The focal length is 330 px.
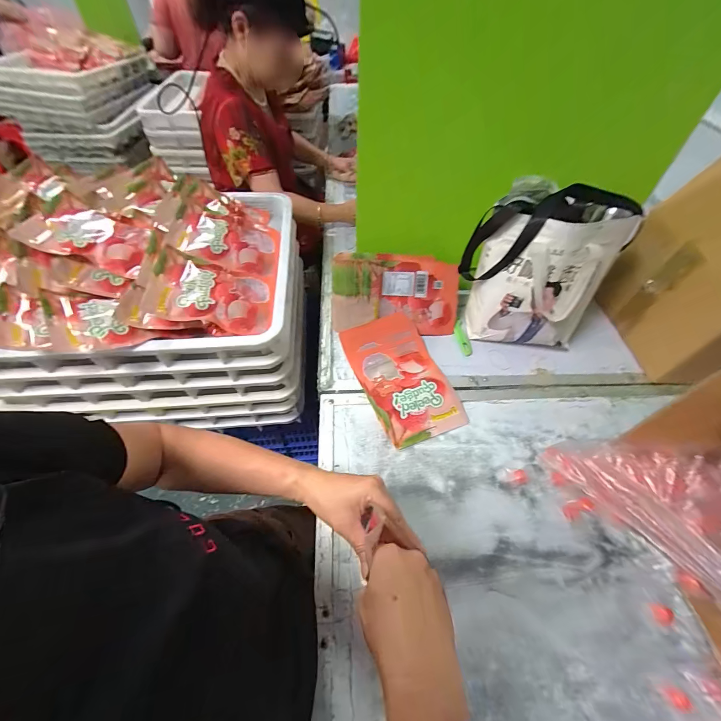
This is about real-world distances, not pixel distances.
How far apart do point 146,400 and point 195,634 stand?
1.394 ft

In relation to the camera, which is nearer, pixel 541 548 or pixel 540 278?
pixel 541 548

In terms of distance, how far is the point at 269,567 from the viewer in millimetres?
552

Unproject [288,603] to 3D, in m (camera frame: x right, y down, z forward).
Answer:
(-0.117, 0.393, 0.529)

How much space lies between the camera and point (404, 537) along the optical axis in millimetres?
345

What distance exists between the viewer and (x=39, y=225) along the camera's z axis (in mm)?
574

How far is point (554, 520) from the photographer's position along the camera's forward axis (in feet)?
1.696

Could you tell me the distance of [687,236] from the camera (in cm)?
60.6

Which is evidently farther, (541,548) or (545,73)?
(545,73)

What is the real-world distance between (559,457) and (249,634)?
565 mm

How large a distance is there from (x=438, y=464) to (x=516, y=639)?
242 mm

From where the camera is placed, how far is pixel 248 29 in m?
0.706

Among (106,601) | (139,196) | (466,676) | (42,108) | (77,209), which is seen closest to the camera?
(466,676)

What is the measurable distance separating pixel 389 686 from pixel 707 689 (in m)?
0.469

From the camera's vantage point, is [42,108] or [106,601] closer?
[106,601]

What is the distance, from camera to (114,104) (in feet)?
4.982

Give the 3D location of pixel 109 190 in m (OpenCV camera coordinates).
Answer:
(-0.544, -0.369, 0.709)

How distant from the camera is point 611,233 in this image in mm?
534

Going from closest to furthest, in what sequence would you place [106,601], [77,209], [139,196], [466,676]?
[466,676] < [106,601] < [77,209] < [139,196]

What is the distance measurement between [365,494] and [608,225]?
0.562 m

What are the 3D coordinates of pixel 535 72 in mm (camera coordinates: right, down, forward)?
(345, -569, 645)

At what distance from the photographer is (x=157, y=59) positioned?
157.0 centimetres

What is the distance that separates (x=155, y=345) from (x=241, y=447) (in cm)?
27.2
